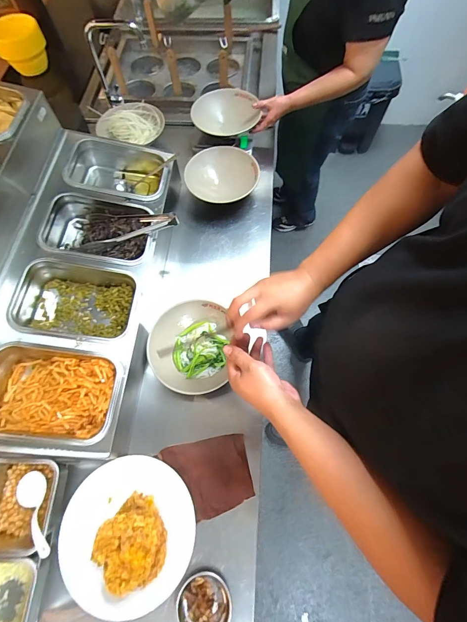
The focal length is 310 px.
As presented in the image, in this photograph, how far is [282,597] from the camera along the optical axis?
47.79 inches

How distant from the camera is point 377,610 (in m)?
1.213

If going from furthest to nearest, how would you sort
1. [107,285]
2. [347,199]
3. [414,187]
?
[347,199] > [107,285] > [414,187]

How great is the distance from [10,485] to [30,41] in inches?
53.33

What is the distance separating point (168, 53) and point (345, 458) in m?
1.537

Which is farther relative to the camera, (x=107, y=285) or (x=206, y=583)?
(x=107, y=285)

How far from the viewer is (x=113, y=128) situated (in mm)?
997

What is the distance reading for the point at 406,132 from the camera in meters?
2.115

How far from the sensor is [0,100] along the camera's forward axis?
2.349ft

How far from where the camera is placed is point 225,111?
101.6 cm

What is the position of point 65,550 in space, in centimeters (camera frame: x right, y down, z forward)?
(-30.6, 43.6, 58.1)

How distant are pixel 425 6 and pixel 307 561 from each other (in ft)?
8.055

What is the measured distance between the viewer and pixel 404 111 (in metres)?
1.970

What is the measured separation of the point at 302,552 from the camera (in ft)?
4.228

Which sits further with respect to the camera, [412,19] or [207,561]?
[412,19]

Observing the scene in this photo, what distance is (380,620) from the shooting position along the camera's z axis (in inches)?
47.17

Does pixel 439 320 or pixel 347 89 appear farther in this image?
pixel 347 89

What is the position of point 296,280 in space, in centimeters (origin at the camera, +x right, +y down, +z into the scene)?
(9.9, -4.8, 48.8)

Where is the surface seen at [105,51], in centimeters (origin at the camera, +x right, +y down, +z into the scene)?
(-50.4, -102.0, 121.8)

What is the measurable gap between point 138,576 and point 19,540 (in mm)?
225

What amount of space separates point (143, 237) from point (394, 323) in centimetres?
60.7

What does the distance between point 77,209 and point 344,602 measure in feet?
5.469

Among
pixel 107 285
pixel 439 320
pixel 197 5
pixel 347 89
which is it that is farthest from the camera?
pixel 197 5
